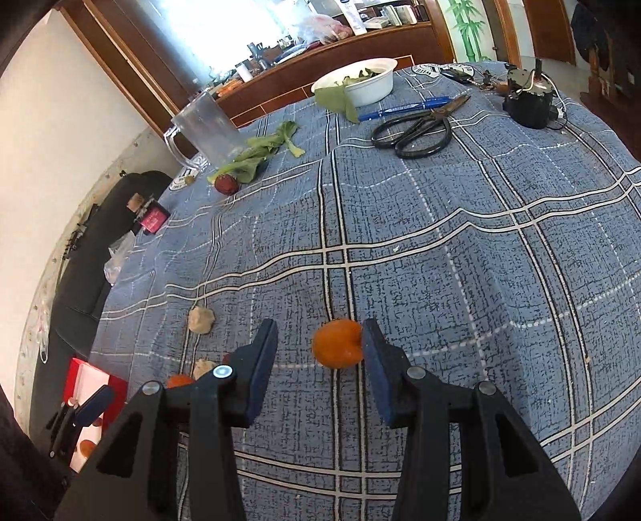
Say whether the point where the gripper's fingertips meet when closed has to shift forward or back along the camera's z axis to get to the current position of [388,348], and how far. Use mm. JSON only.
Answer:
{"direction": "back", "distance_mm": 38}

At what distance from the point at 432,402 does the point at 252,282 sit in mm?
178

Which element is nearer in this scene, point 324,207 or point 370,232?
point 370,232

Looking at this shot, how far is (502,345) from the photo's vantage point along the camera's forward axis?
9.7cm

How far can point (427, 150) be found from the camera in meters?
0.203

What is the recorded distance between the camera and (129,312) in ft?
1.010

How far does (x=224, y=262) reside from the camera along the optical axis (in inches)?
9.63

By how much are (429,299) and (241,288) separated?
0.155m

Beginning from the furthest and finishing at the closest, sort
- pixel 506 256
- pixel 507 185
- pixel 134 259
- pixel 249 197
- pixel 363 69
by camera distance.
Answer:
pixel 134 259
pixel 363 69
pixel 249 197
pixel 507 185
pixel 506 256

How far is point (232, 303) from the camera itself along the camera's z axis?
0.209m

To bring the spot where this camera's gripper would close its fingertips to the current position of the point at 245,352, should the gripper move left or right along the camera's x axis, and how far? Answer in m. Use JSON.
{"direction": "left", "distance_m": 0.029}

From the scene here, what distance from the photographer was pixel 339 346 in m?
0.123

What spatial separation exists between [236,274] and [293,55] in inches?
32.34

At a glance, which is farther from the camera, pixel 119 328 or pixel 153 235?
pixel 153 235

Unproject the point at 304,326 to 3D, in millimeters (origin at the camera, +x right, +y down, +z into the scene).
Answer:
(-9, 43, 167)

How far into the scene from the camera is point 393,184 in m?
0.204

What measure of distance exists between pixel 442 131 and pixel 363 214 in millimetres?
145

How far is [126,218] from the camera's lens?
3.169 feet

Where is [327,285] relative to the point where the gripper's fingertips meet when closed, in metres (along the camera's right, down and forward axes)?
(0.006, -0.022, 0.042)

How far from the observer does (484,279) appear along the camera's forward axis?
12.1 cm

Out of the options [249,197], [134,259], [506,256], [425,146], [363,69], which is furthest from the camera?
[134,259]

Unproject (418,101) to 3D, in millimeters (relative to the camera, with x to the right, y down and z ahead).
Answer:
(139, -225, 266)

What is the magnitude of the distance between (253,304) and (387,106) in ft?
1.012

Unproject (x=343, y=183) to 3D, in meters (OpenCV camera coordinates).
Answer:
(0.024, -0.075, 0.219)

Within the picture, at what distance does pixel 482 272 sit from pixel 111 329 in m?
0.522

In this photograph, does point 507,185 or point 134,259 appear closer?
point 507,185

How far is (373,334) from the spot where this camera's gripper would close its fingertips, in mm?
37
